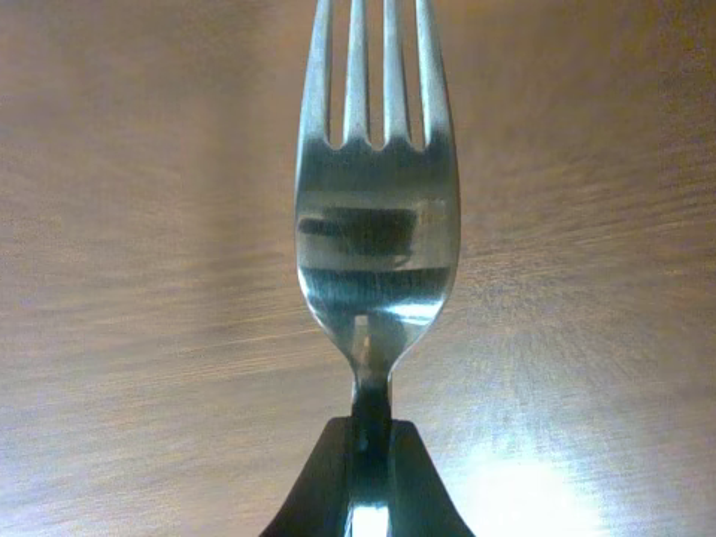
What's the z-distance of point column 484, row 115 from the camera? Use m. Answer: Roughly 0.210 metres
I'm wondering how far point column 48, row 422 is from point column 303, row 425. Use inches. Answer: Roughly 4.8 inches
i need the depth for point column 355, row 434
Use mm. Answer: Roughly 92 millimetres
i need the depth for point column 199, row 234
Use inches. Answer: Roughly 8.6 inches
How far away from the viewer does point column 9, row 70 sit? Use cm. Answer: Roughly 21.4 centimetres
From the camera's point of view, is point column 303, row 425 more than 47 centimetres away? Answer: No
